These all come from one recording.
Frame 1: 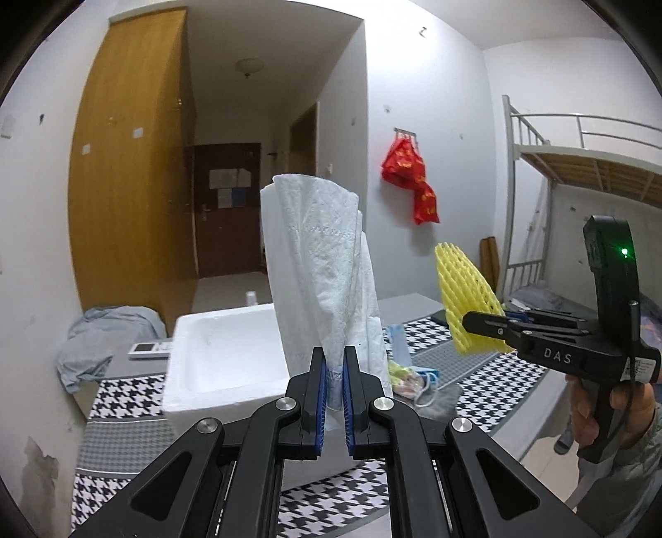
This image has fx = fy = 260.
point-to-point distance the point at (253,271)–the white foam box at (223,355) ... 3.82 m
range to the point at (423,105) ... 1.45 m
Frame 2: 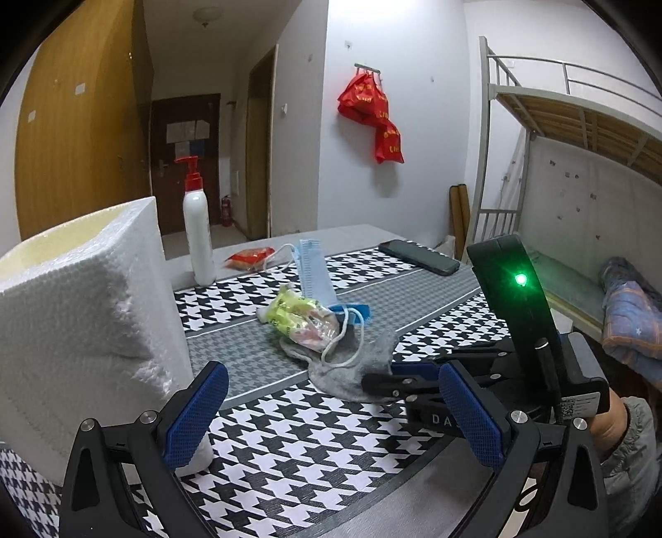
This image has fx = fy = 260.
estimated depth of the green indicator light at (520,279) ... 0.09 m
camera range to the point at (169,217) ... 3.05 m
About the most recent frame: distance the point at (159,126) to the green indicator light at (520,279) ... 4.02 m
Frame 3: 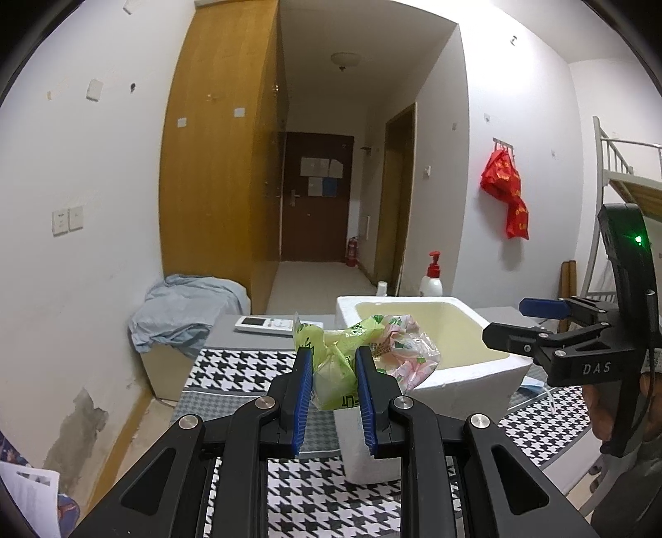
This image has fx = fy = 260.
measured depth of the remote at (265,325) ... 0.53 m
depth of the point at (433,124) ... 1.57 m
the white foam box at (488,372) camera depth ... 0.18 m
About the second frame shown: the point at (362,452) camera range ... 0.16 m
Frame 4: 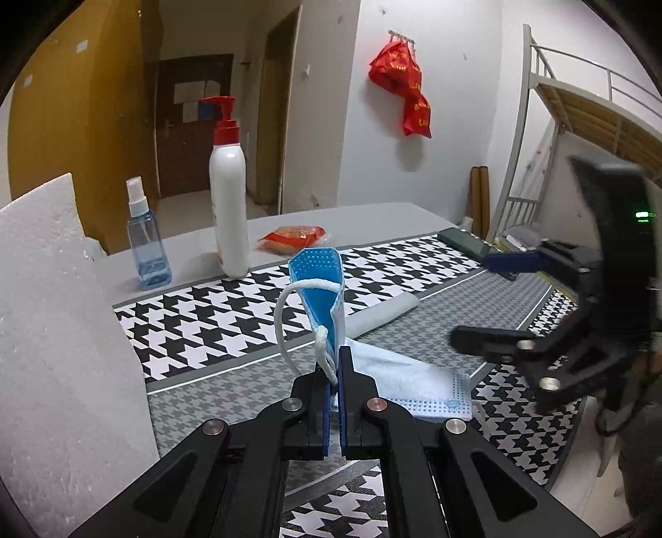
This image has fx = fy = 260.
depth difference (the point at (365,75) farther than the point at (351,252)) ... 0.62 m
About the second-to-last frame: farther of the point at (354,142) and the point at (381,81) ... The point at (354,142)
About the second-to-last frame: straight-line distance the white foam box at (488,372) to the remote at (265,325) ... 0.45 m
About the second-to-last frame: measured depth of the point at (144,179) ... 0.99 m
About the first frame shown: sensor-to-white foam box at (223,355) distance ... 0.30 m
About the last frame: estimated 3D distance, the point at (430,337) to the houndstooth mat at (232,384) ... 0.18 m
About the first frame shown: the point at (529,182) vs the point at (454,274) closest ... The point at (454,274)
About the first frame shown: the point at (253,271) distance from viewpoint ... 3.93 m
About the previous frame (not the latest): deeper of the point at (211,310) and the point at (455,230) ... The point at (455,230)
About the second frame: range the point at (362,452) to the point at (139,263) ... 0.18 m
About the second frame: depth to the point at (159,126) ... 2.36 m
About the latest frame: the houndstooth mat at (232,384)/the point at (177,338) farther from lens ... The point at (177,338)
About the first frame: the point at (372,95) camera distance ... 1.28 m
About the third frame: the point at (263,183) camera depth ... 1.73 m
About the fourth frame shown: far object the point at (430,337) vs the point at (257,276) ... The point at (257,276)
